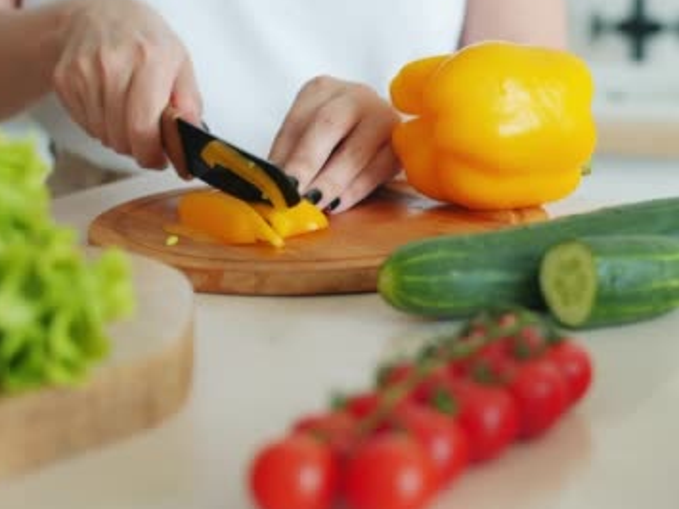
1. what depth is the wooden cutting board at <301, 255> at
(in millimetres)
roughly 853 mm
2. what depth is the knife at
(in millimetres)
roughly 897 mm
3. what depth is the tomato stem at
(in millimetres)
roughly 654 mm
4. what depth is the yellow bell pepper at <496, 125> at
(in millimetres)
roughly 905 mm
